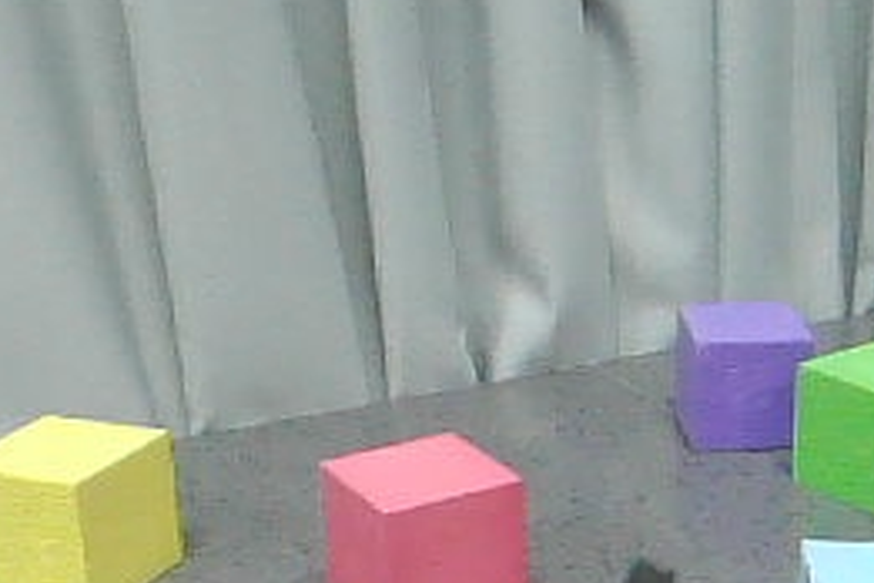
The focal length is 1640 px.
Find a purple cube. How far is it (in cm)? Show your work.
Location: (741, 350)
Endpoints: (746, 303), (746, 447)
Size in pixels = 447 - 303 = 144 px
True size: about 7.5 cm
Distance = focal length * true size / size in pixels = 1640 * 7.5 / 144 = 85.4 cm
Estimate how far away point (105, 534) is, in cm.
65.3
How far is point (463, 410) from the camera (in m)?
0.89
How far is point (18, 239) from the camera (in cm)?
78.0
